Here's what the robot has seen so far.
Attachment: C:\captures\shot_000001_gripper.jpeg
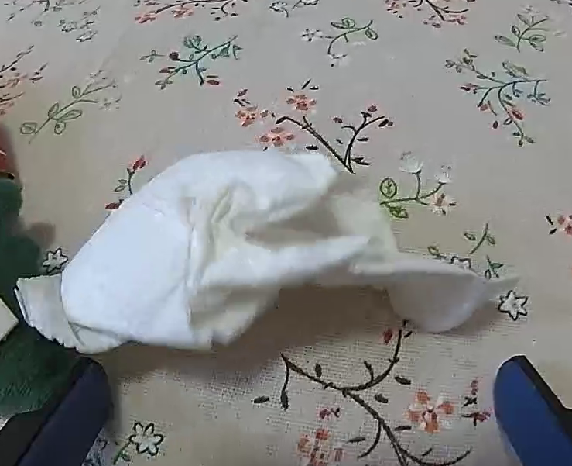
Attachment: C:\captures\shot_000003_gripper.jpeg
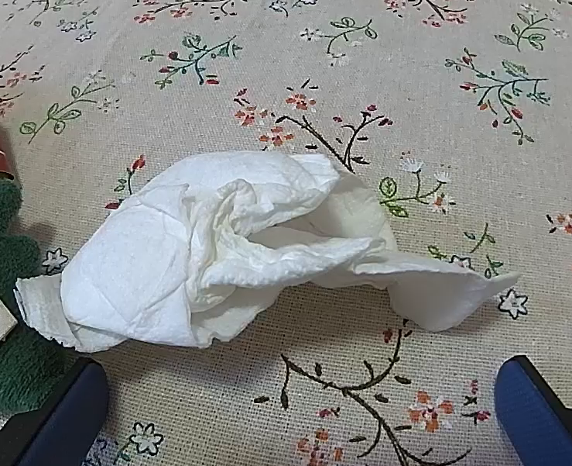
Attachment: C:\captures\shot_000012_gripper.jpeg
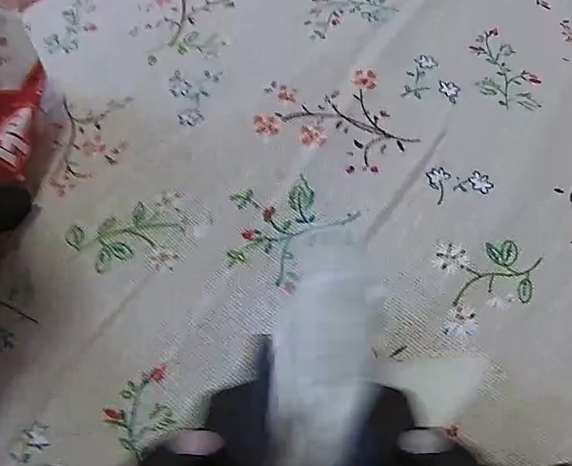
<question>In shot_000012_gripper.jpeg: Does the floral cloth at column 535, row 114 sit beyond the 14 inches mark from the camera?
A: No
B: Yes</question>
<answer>A</answer>
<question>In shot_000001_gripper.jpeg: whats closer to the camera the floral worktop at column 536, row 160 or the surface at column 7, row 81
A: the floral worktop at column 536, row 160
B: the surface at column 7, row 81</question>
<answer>A</answer>
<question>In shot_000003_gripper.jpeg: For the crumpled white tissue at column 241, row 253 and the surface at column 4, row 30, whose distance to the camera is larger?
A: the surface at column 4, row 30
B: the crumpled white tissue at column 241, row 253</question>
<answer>A</answer>
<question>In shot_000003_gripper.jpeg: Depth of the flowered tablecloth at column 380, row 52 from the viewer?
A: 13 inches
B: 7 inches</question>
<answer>B</answer>
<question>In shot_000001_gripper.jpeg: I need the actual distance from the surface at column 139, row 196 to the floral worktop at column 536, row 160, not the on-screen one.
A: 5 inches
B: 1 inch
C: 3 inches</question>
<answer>A</answer>
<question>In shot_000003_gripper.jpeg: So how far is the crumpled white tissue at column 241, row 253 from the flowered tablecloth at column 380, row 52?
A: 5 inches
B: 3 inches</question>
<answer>A</answer>
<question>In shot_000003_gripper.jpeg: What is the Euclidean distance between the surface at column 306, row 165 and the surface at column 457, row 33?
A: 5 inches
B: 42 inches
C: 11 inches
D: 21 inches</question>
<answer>A</answer>
